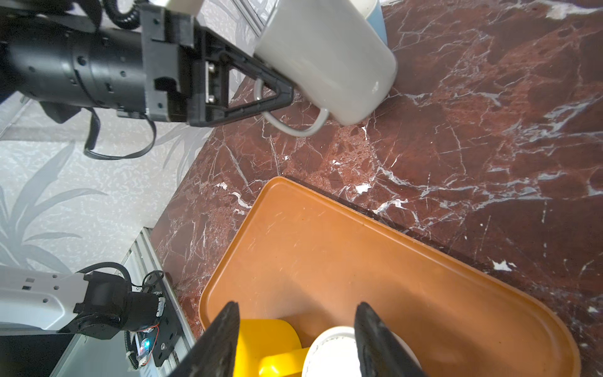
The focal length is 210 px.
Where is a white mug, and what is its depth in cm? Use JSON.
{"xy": [319, 42], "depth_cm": 16.4}
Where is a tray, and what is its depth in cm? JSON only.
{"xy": [312, 258], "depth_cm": 29.8}
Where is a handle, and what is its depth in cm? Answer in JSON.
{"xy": [321, 119], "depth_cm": 21.4}
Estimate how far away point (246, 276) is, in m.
0.353
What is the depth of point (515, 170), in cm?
21.4
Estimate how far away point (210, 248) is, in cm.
44.2
